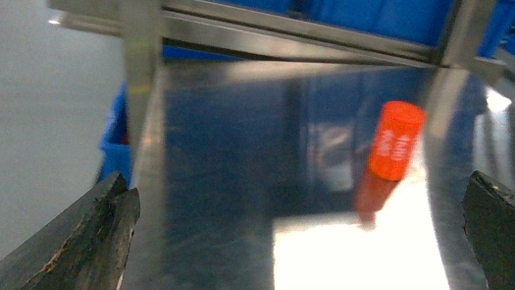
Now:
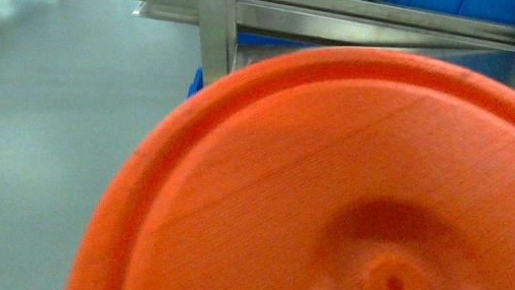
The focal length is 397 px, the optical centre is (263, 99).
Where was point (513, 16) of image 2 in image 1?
[419, 35]
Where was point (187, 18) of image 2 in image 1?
[109, 29]
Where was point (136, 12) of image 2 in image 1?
[55, 21]
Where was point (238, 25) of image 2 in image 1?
[163, 37]
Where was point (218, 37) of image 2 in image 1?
[142, 50]
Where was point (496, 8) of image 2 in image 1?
[406, 28]
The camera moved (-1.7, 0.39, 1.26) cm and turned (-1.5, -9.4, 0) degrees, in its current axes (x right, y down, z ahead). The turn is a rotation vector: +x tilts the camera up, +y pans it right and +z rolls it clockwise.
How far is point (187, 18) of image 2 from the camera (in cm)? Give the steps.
Match in image 1: (109, 29)
Lens distortion: small
Without the rotation = (109, 29) rotated by (1.5, 9.4, 0) degrees = (180, 22)
Shift in x = 180 − 187 = -7 px, too small to triangulate
Depth by eye ≈ 74.4 cm
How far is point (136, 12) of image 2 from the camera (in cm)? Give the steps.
Match in image 1: (55, 21)
Lens distortion: small
Without the rotation = (55, 21) rotated by (1.5, 9.4, 0) degrees = (131, 16)
Shift in x = 131 − 136 = -5 px, too small to triangulate
Depth by eye ≈ 76.1 cm
